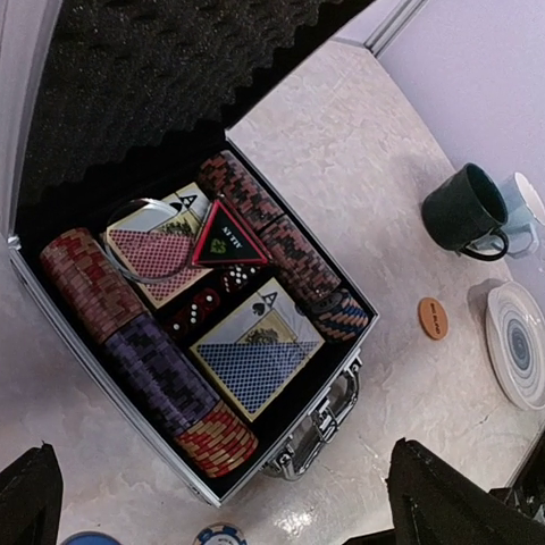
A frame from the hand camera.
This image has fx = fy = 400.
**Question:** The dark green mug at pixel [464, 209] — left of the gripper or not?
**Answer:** No.

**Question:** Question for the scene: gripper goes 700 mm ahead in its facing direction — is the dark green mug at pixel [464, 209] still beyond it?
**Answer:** No.

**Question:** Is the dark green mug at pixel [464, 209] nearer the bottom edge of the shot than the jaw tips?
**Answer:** No.

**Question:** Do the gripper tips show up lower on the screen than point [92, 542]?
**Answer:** No.

